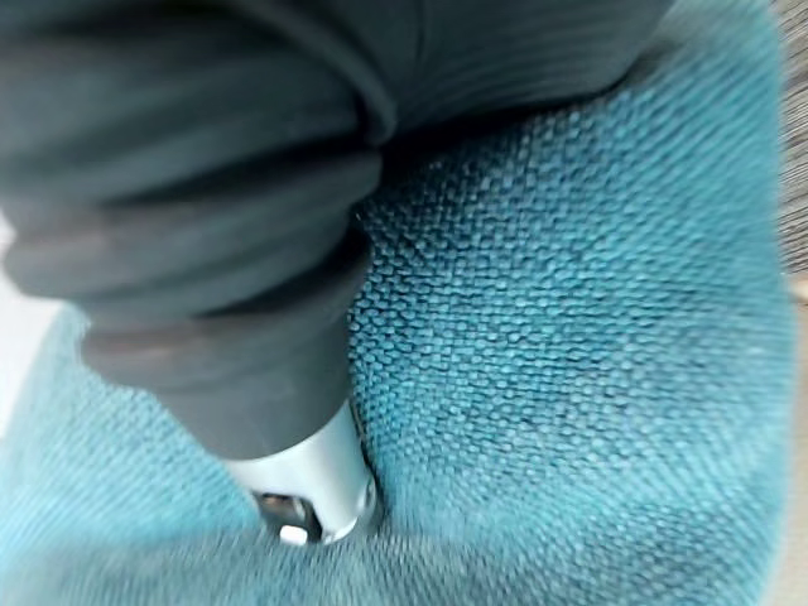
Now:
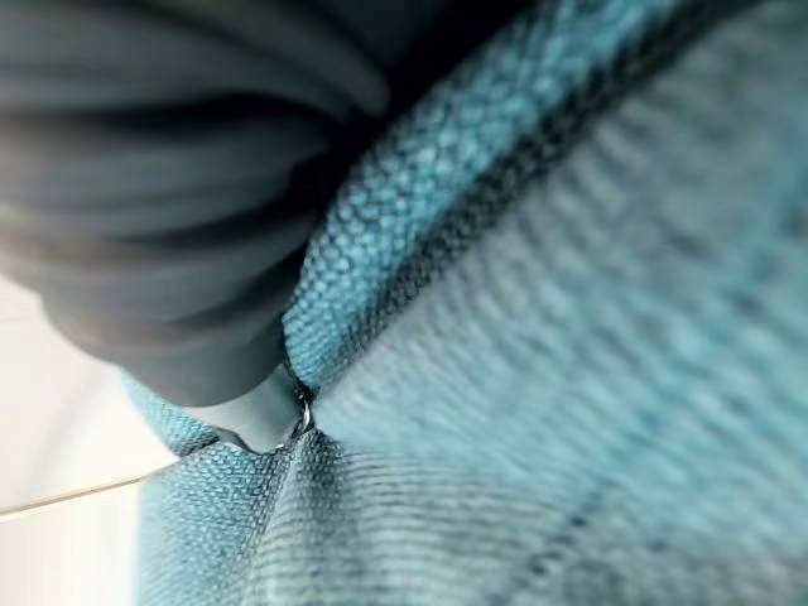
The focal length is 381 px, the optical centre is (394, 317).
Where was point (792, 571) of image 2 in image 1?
out of view
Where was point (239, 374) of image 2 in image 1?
on the gripper
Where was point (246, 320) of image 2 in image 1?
on the gripper
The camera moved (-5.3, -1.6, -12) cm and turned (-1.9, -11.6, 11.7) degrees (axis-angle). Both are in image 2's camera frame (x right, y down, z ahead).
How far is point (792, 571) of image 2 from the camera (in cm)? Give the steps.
Same point in image 1: out of view, so can't triangulate
Depth by eye ≈ 3.1 cm
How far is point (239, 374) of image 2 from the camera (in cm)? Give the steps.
Same point in image 1: it moves with the camera, so can't triangulate
Depth by eye ≈ 6.5 cm
